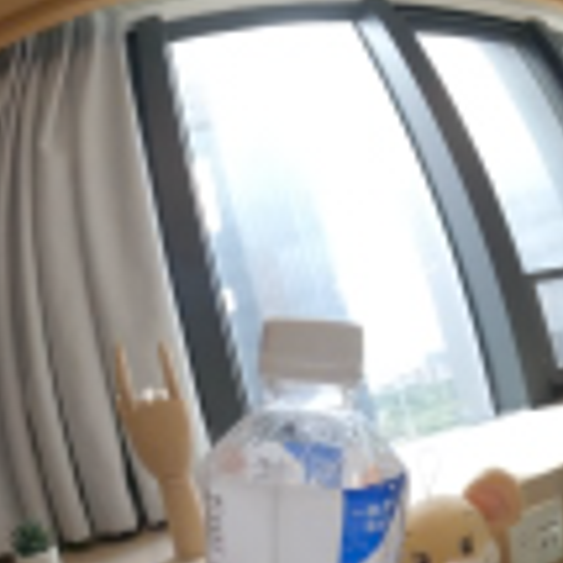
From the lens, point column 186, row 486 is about 20.7in away.
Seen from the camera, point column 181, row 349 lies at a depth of 33.6in.
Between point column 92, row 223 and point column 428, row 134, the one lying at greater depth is point column 428, row 134.
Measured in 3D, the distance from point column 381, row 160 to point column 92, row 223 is 32.9in.
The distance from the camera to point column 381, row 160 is 51.9in.
